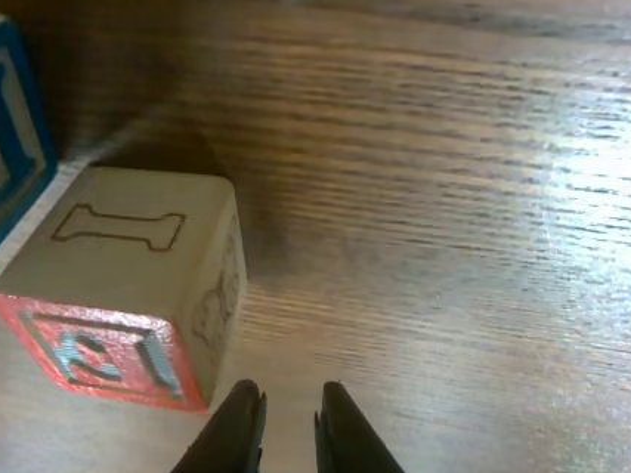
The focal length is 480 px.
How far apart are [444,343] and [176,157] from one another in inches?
2.82

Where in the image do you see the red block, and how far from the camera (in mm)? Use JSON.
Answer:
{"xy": [121, 320], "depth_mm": 65}

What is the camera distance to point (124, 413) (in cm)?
17.0

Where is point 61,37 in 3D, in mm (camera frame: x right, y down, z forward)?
(-38, -30, 69)

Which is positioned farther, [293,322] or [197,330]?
[293,322]

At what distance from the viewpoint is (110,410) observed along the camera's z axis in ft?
0.56

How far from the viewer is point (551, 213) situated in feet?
0.27

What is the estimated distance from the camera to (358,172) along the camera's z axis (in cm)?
8.0

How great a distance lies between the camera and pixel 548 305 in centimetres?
9.7

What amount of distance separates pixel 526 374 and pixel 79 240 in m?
0.10

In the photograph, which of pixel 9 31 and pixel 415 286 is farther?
pixel 415 286

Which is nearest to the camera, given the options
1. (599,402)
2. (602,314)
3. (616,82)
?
(616,82)

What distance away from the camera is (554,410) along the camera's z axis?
4.89 inches

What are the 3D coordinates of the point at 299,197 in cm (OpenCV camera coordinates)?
(-0.3, -0.7, 8.6)

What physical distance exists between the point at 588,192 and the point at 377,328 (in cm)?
5.2

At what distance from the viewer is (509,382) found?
118 mm

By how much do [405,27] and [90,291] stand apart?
0.06 m

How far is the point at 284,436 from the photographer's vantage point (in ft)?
0.54
